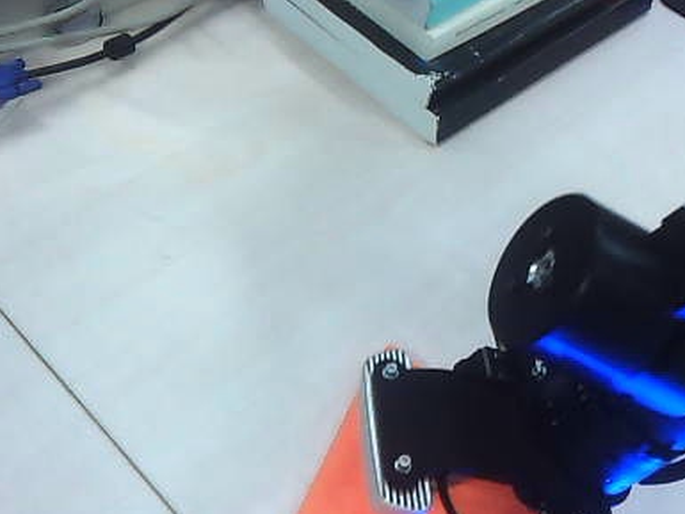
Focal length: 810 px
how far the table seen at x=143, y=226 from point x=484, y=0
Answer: 312 mm
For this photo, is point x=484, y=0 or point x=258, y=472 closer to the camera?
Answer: point x=258, y=472
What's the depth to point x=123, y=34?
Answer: 645 mm
